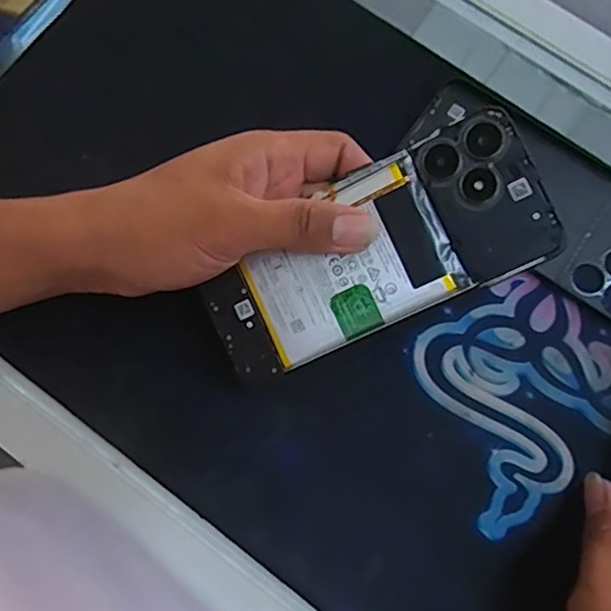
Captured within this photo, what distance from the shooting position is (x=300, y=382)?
1.049ft

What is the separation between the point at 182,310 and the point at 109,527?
0.113 m

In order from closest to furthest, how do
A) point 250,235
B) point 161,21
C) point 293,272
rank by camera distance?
1. point 250,235
2. point 293,272
3. point 161,21

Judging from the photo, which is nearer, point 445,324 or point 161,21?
point 445,324

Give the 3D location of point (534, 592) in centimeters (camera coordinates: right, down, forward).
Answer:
(11.6, 14.6, 29.9)

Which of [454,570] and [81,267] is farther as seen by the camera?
[454,570]

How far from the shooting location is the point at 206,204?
24.8 centimetres

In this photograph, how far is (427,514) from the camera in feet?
1.016

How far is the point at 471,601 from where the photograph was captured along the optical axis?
29.9 cm

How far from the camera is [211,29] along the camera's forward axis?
1.212ft

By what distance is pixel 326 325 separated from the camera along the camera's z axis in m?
0.277

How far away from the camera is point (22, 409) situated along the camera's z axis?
1.053ft

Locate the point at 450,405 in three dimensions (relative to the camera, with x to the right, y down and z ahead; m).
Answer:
(0.079, 0.054, 0.318)

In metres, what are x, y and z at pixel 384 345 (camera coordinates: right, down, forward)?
(0.044, 0.022, 0.324)

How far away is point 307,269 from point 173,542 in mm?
154

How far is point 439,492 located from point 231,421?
4.61 inches

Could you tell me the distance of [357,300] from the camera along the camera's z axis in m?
0.273

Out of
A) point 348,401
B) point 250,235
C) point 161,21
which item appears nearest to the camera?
point 250,235

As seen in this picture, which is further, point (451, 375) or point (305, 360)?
point (451, 375)

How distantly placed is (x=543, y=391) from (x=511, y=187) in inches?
4.79

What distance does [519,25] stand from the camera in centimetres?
36.7

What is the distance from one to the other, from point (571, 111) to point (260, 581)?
18.11 inches

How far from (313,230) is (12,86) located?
225 millimetres
